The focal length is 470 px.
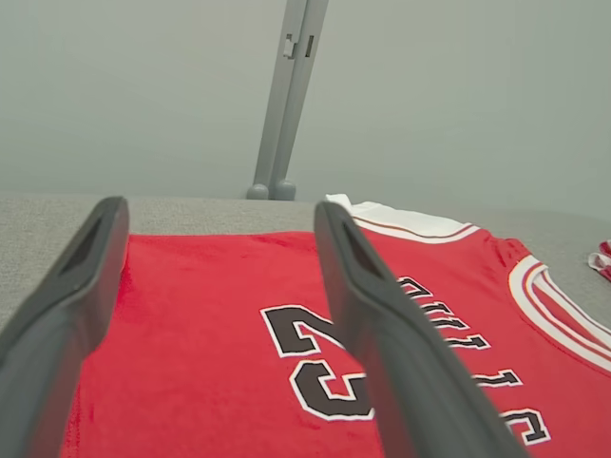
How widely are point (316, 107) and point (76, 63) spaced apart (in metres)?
0.391

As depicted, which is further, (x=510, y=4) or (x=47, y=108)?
(x=510, y=4)

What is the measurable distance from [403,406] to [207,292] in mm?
270

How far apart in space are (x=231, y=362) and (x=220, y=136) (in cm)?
51.7

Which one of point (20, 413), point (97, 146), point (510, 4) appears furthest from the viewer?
point (510, 4)

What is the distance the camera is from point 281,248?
1.317 ft

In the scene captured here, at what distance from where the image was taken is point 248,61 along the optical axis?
689 mm

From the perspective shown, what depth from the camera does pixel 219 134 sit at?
73.5 centimetres

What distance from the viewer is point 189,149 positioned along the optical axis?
729mm

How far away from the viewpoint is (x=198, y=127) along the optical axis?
71.5 centimetres

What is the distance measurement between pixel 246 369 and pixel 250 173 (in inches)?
21.40

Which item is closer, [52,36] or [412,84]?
[52,36]

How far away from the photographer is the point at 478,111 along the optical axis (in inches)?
35.52

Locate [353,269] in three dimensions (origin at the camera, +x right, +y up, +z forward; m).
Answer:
(0.008, -0.007, 0.090)

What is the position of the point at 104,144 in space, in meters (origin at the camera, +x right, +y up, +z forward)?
(-0.311, 0.131, 0.673)

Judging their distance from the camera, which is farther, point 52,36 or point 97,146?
point 97,146

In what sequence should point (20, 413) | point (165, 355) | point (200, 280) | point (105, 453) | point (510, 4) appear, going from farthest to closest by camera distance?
point (510, 4)
point (200, 280)
point (165, 355)
point (105, 453)
point (20, 413)

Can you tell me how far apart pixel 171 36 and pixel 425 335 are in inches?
25.84

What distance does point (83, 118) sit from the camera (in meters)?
0.640

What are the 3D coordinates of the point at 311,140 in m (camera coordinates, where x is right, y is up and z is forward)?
(0.008, 0.154, 0.815)

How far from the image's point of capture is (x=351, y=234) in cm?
9.8

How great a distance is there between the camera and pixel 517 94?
2.992 ft

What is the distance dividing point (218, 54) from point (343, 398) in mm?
543
